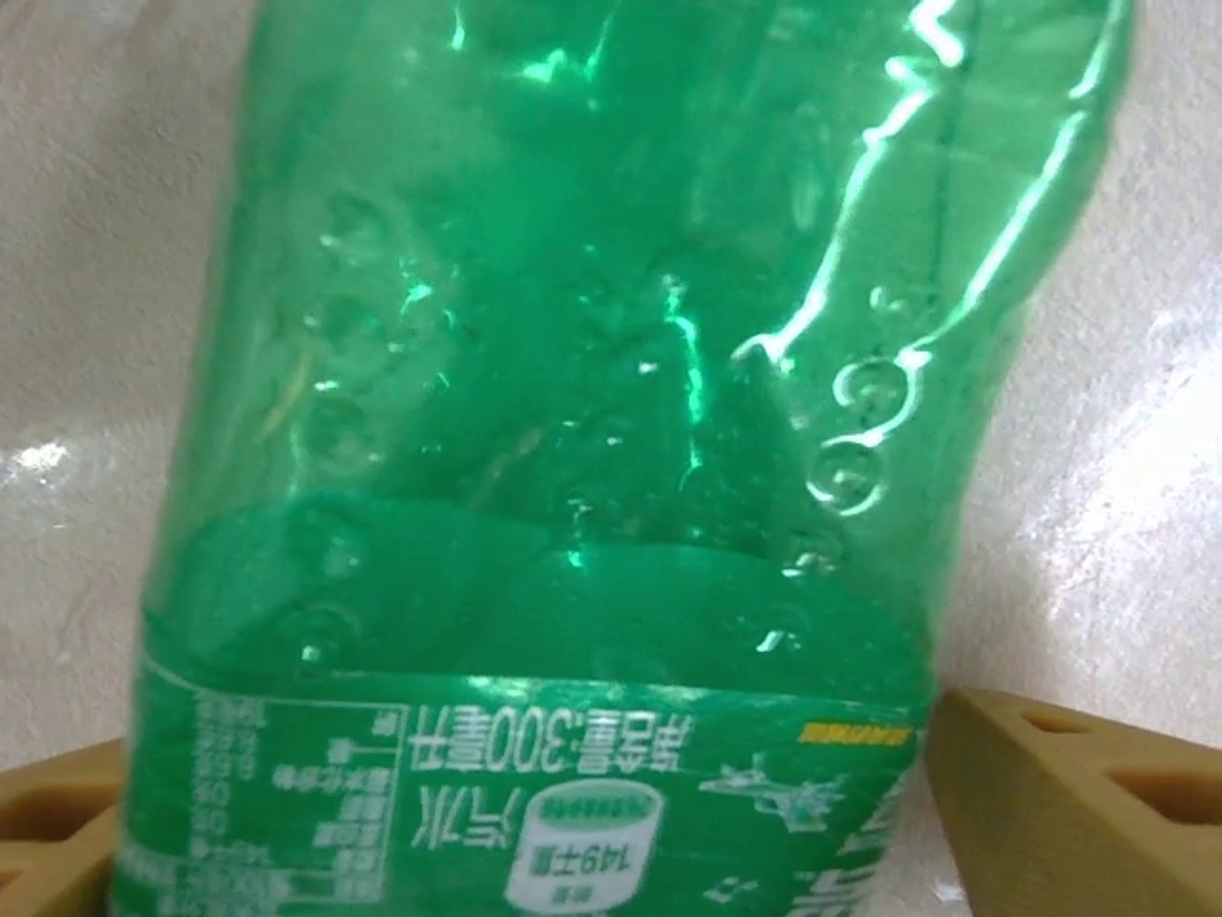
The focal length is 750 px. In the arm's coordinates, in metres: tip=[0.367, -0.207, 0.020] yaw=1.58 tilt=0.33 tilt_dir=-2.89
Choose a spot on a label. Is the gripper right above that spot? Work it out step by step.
Label: pixel (537, 824)
Where the gripper would land: (609, 725)
Gap right in the picture: about -0.004 m
Gap up in the picture: about 0.008 m (measured parallel to the ground, though from here the point appears below the landing spot)
Picture right, in the arm's axes = (cos(yaw), sin(yaw)) = (cos(1.58), sin(1.58)) = (-0.009, 1.000)
Picture up, in the arm's axes = (-sin(yaw), cos(yaw)) = (-1.000, -0.009)
Move = gap right * picture right + gap up * picture up = -0.004 * (-0.009, 1.000) + 0.008 * (-1.000, -0.009) = (-0.008, -0.004) m
Goal = tip + move = (0.367, -0.207) + (-0.008, -0.004) = (0.359, -0.211) m
Distance to move = sqrt((-0.008)^2 + (-0.004)^2) = 0.009 m
Lined up (within 0.02 m)? 0.009 < 0.02, so yes
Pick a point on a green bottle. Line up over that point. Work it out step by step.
Green bottle: pixel (611, 383)
Where the gripper would land: (609, 725)
Gap right in the picture: about 0.001 m
Gap up in the picture: about 0.044 m
Picture right, in the arm's axes = (cos(yaw), sin(yaw)) = (cos(1.58), sin(1.58)) = (-0.009, 1.000)
Picture up, in the arm's axes = (-sin(yaw), cos(yaw)) = (-1.000, -0.009)
Move = gap right * picture right + gap up * picture up = 0.001 * (-0.009, 1.000) + 0.044 * (-1.000, -0.009) = (-0.044, 0.001) m
Goal = tip + move = (0.367, -0.207) + (-0.044, 0.001) = (0.323, -0.206) m
Distance to move = sqrt((-0.044)^2 + 0.001^2) = 0.044 m
Lined up before moving (within 0.02 m)? 0.044 >= 0.02, so no
